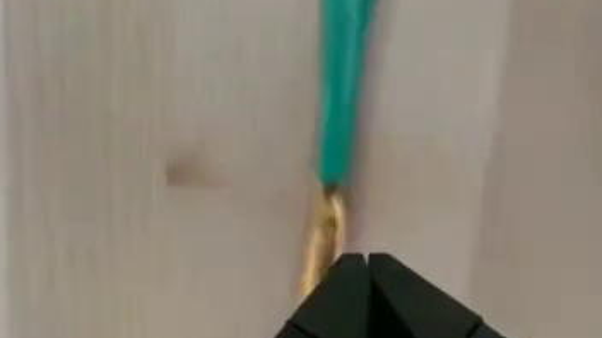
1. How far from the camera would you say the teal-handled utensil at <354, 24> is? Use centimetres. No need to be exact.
16 centimetres
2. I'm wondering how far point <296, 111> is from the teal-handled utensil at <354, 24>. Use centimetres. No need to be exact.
3 centimetres
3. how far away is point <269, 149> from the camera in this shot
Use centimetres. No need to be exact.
16 centimetres
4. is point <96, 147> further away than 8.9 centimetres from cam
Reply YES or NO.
YES
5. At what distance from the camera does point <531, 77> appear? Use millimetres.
159 millimetres
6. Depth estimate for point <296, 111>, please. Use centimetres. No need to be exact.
16 centimetres
